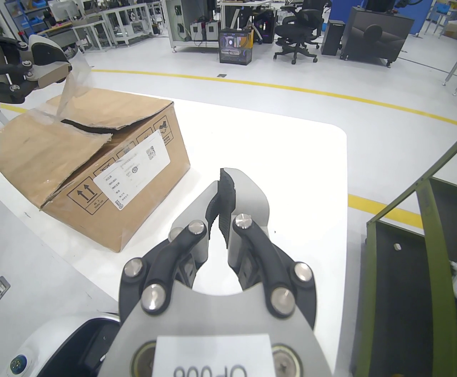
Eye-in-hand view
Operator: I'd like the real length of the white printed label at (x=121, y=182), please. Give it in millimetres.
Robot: 127 millimeters, roughly.
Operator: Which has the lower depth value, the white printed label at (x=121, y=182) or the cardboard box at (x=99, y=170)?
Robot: The cardboard box is in front.
